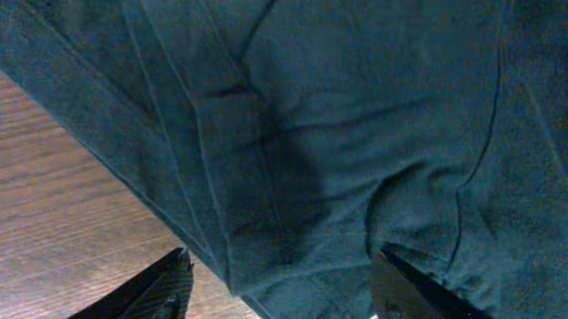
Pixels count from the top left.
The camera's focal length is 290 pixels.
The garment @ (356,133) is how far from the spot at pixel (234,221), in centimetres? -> around 7.1 cm
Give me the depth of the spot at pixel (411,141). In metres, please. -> around 0.146 m
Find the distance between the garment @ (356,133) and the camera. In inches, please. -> around 5.5 in
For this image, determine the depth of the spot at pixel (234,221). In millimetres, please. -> around 127 mm
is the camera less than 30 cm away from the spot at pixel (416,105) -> yes
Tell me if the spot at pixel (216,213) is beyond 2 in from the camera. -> yes
